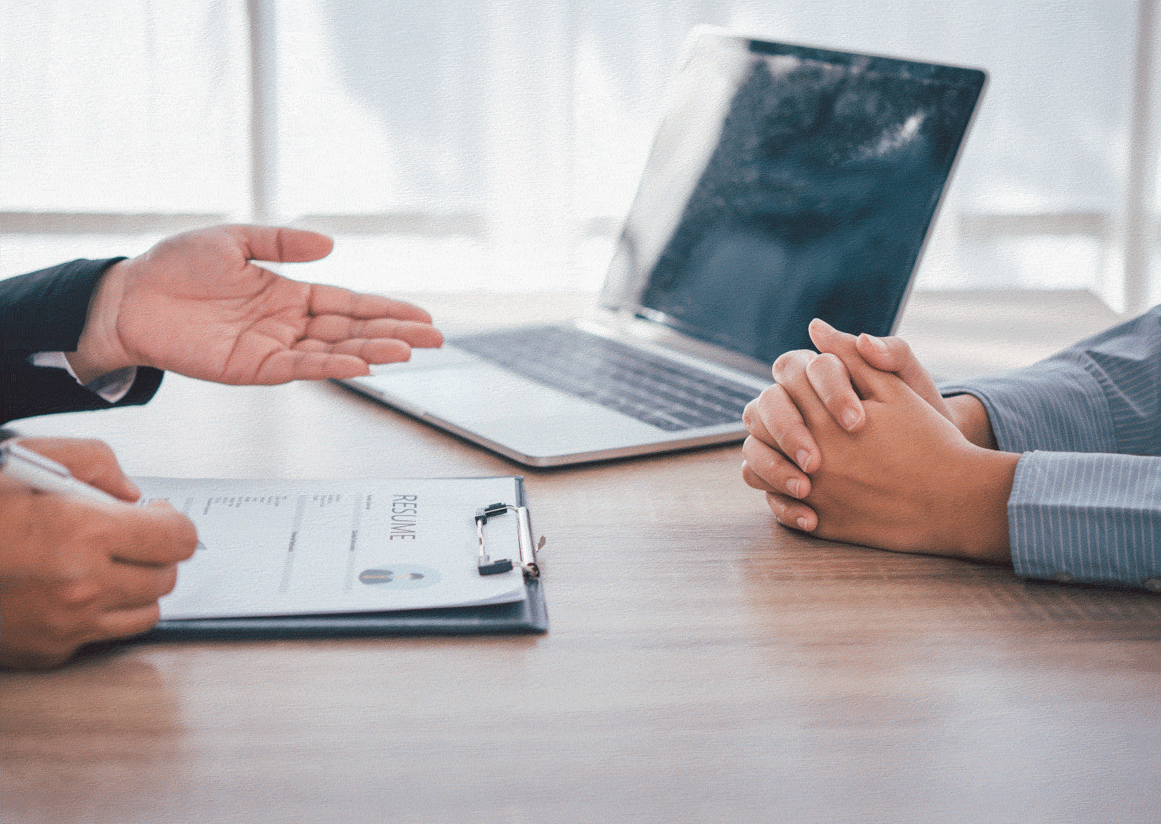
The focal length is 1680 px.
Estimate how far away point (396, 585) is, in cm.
82.8
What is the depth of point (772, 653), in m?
0.80
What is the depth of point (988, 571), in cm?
89.5
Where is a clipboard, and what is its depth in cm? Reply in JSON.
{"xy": [390, 620], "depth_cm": 80.4}
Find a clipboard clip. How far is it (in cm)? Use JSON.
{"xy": [520, 540], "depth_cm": 87.0}
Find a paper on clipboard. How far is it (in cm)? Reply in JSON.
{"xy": [336, 547], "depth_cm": 86.2}
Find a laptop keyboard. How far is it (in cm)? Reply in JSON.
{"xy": [615, 375], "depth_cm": 119.4}
